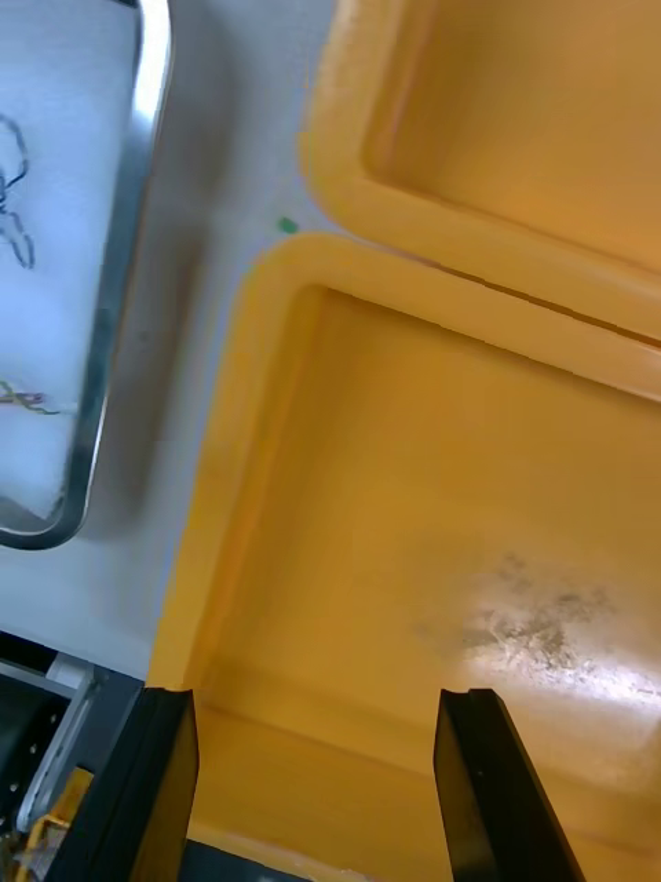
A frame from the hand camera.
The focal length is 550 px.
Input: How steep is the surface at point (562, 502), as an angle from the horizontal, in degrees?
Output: 5°
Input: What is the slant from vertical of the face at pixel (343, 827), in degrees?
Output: 2°
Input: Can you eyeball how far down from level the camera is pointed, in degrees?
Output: 65°
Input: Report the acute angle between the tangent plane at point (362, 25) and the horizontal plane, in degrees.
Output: 3°
